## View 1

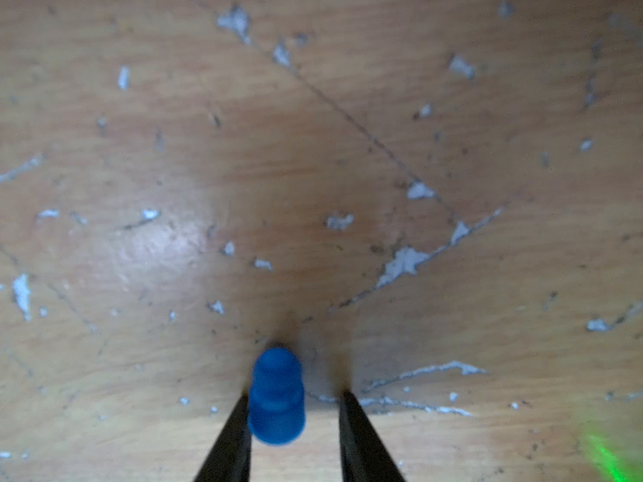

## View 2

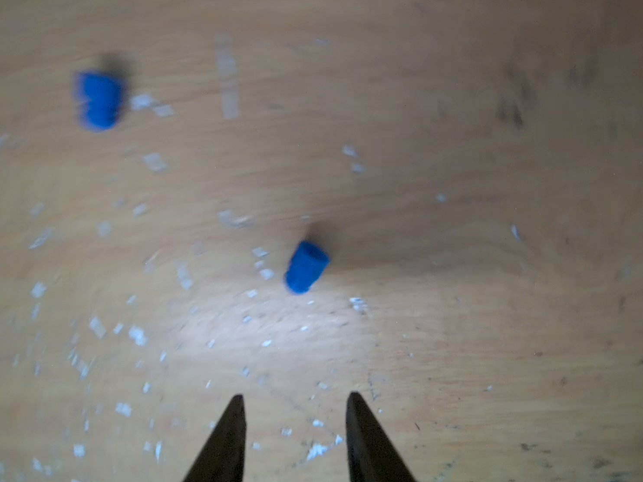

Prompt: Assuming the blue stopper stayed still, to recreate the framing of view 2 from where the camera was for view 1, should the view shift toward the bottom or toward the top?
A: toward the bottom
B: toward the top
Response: A: toward the bottom

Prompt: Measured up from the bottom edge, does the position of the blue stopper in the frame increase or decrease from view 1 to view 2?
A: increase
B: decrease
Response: A: increase

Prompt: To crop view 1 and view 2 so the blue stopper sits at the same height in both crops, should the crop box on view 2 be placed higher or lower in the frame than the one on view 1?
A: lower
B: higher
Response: B: higher

